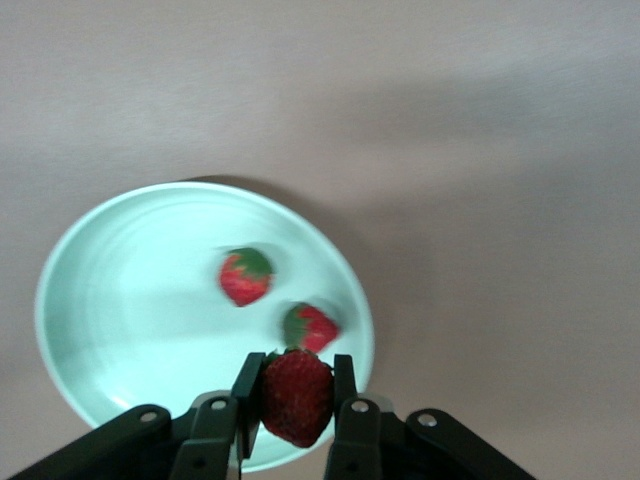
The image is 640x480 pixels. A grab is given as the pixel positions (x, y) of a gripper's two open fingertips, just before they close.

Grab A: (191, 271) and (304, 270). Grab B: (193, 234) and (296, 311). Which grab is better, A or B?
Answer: A

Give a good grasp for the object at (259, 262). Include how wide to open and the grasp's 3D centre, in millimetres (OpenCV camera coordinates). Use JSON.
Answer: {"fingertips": [[204, 255], [286, 293]], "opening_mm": 54, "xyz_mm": [-46, 18, 234]}

